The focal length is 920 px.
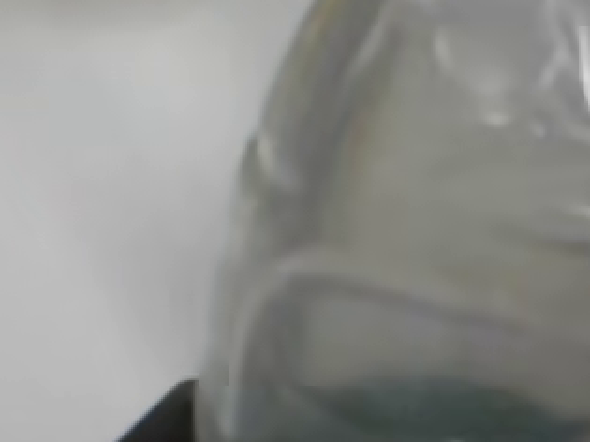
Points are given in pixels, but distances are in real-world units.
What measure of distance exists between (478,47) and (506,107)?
2.0cm

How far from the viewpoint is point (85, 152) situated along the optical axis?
0.244m

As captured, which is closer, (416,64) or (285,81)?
(285,81)

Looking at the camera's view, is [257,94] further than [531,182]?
No

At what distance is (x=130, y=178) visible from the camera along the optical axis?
244 millimetres

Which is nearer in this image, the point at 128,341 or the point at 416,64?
the point at 128,341

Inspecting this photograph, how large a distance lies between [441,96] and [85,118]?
0.102m

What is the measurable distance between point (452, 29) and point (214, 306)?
0.346 feet

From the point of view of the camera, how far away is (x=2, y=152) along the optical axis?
24.4 cm

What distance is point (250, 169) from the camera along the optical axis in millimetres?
249

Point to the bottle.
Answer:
[502,238]

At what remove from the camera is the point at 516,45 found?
0.883ft

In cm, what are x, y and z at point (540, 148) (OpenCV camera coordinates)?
(7.5, -2.2, 27.5)

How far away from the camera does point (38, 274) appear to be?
24.8cm

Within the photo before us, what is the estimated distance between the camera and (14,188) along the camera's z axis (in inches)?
9.65

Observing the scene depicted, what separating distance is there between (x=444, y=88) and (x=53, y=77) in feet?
0.359

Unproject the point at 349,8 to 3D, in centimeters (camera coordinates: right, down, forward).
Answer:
(1.5, -5.8, 24.9)

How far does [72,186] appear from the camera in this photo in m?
0.245
